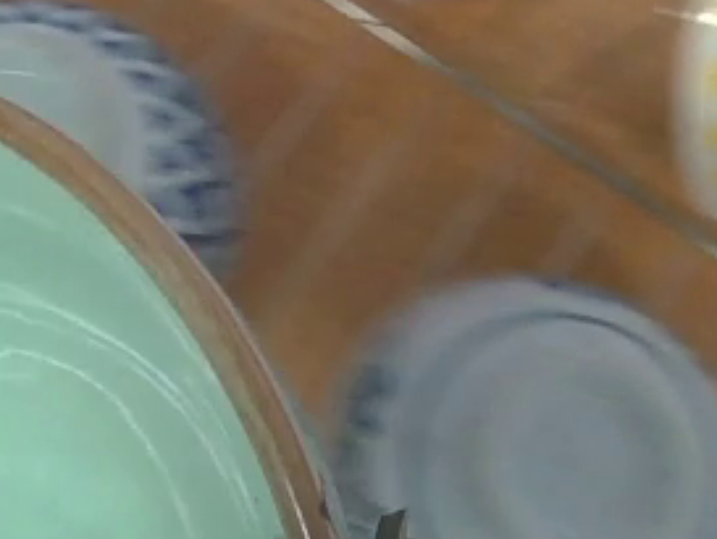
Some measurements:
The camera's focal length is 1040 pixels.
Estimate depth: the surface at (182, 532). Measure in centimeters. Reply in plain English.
Along the camera's viewing axis, the surface at (182, 532) is 12.2 cm out.
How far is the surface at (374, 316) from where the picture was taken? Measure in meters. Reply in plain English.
From the lens, the surface at (374, 316) is about 0.326 m away.
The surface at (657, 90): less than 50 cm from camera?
yes
